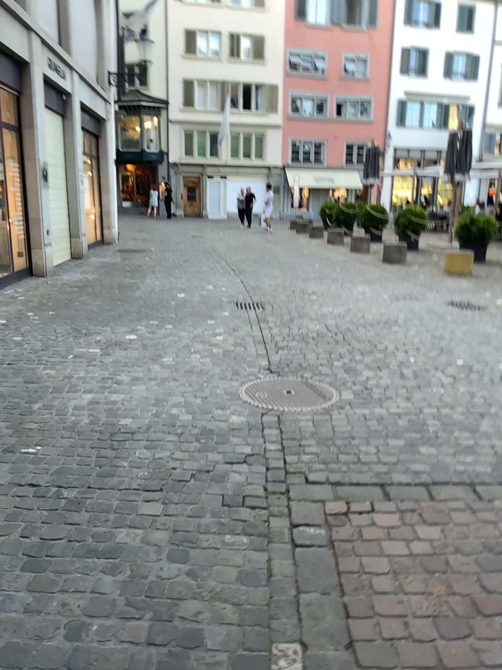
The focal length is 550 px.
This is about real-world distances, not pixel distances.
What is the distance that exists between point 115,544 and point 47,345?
3072 mm

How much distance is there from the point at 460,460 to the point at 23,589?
6.98ft

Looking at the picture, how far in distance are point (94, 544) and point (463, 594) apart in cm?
135

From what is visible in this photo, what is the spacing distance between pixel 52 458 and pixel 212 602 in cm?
134

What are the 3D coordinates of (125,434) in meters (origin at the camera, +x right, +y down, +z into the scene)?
(-0.71, 0.61, 3.15)

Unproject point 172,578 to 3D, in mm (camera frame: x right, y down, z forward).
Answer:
(-274, 886, 1963)

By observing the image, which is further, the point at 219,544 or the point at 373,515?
the point at 373,515

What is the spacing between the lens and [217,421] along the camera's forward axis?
3422 mm

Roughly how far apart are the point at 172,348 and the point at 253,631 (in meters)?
3.39

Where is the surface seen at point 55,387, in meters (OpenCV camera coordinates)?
(-1.35, 0.41, 3.85)

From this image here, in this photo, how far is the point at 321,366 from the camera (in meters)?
4.55

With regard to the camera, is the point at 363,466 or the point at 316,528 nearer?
the point at 316,528

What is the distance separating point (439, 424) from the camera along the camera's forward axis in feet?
11.0

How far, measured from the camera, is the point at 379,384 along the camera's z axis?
4.10 metres

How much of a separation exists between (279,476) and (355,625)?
40.0 inches

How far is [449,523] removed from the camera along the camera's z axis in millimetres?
2326

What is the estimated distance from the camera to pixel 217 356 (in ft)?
15.8

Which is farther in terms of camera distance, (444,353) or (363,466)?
(444,353)

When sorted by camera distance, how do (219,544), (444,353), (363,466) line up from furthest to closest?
(444,353), (363,466), (219,544)

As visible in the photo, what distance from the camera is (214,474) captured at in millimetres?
2758

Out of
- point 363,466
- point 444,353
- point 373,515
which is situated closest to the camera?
point 373,515

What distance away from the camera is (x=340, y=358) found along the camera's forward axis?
476cm

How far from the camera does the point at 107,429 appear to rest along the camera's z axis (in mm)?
3207
